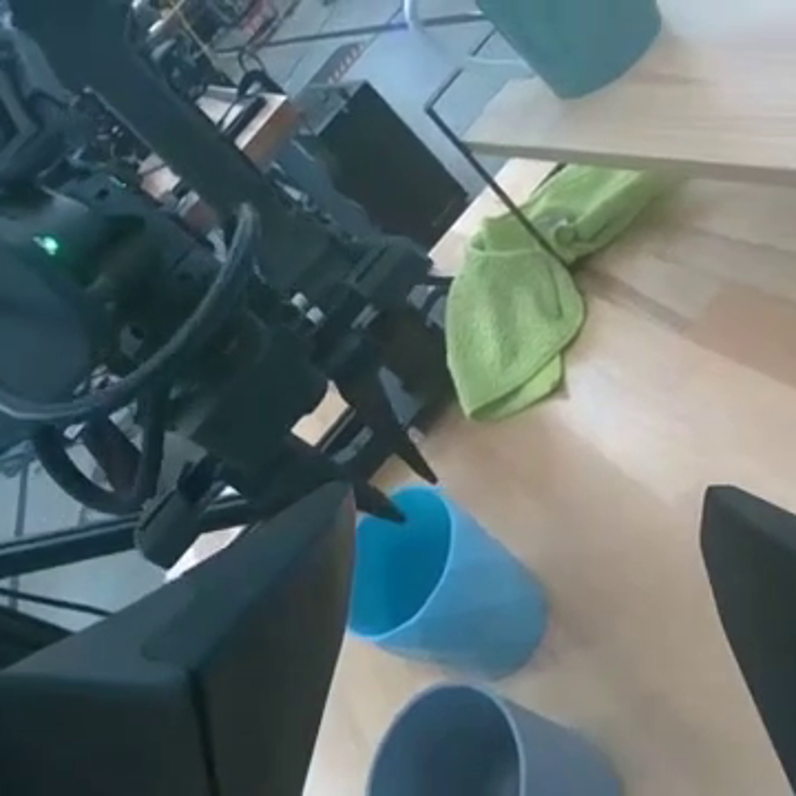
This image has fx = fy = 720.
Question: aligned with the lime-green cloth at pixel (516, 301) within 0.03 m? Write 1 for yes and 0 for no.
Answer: 0

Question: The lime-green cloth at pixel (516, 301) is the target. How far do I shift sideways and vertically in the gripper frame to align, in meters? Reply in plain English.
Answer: In the end effector's frame, pointing the fingers straight at the lime-green cloth at pixel (516, 301) calls for a shift of 0.018 m right and 0.070 m down.

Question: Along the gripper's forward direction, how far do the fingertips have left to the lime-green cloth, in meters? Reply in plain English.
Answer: The forward offset of the lime-green cloth from the gripper's fingertips along the tool axis is 0.441 m.

